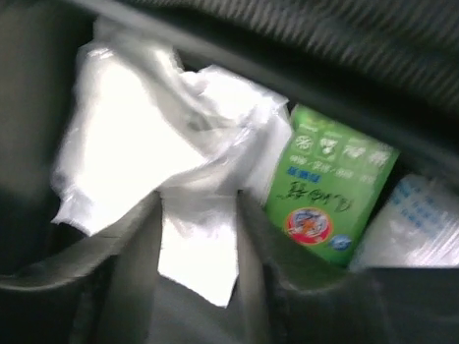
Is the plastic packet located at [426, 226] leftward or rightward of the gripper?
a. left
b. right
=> b. right
